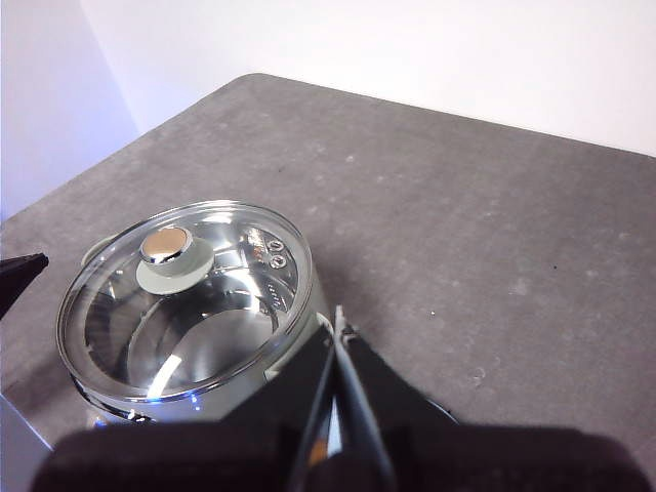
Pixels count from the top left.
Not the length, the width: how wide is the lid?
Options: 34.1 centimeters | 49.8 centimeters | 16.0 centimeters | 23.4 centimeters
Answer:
23.4 centimeters
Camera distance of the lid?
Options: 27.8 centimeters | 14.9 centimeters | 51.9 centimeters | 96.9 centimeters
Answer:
51.9 centimeters
